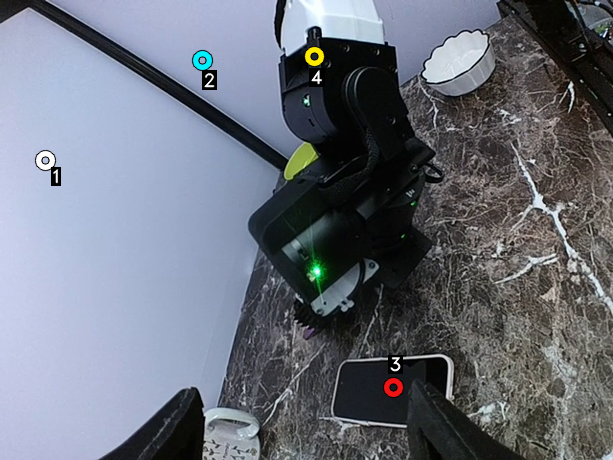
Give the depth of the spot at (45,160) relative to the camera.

About 54.3 cm

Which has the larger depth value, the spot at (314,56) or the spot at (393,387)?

The spot at (393,387)

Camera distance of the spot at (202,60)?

About 75.1 cm

